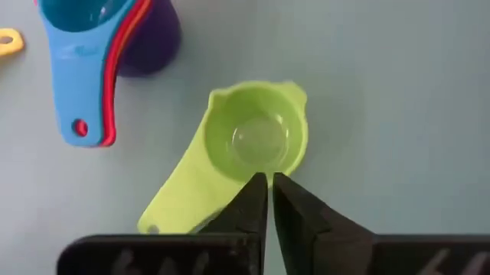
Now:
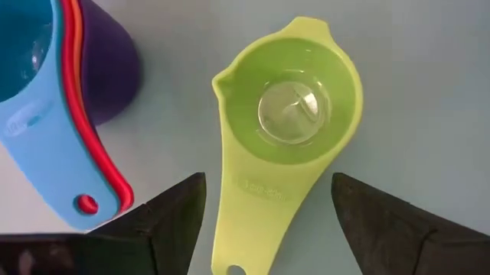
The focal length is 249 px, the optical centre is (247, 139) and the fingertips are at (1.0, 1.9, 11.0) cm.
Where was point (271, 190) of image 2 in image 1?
[205, 187]
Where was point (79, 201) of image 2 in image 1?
[77, 123]
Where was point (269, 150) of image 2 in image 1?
[223, 159]
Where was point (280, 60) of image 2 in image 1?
[269, 104]
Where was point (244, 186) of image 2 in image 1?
[192, 174]
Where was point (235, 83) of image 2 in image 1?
[227, 103]
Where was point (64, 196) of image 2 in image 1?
[69, 115]
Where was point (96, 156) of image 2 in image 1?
[105, 97]
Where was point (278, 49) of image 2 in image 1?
[269, 96]
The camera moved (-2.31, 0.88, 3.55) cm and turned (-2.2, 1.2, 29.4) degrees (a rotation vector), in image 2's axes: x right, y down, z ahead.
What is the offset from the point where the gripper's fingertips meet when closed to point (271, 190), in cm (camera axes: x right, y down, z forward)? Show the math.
Same point in image 1: (205, 187)
Lens distortion: small
Without the rotation = (205, 187) rotated by (2.2, -1.2, -29.4) degrees = (227, 193)
Shift in x = 227 − 271 = -44 px
Pixels from centre = 227 − 247 = -20 px
Depth = (focal length × move right − pixels from centre × move ahead) / shift = (249 × (-2.31) − (-20) × 3.55) / (-44) = (-575.19 − (-71)) / (-44) = -504.19 / (-44) = 11.5 cm
Right of the camera = (x − centre x) × depth / focal length = (271 − 247) × 11.5 / 249 = 1.1 cm
Down from the camera = (y − centre y) × depth / focal length = (190 − 139) × 11.5 / 249 = 2.4 cm
Offset = (right, down, depth) − fingertips = (1.1, 2.4, 11.5) − (1.0, 1.9, 11.0) = (0.1, 0.5, 0.5) cm
Between the fingers? yes
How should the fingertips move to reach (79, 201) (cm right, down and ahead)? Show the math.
Same point in image 1: (77, 123)
Lens distortion: small
Without the rotation = (77, 123) rotated by (2.2, -1.2, -29.4) degrees = (82, 201)
Shift in x = 82 − 79 = 3 px, too small to triangulate
Estimated depth ≈ 11.2 cm
Right of the camera = (x − centre x) × depth / focal length = (79 − 247) × 11.2 / 249 = -7.6 cm
Down from the camera = (y − centre y) × depth / focal length = (201 − 139) × 11.2 / 249 = 2.8 cm
Offset = (right, down, depth) − fingertips = (-7.6, 2.8, 11.2) − (1.0, 1.9, 11.0) = (-8.6, 0.9, 0.2) cm
Between the fingers? no
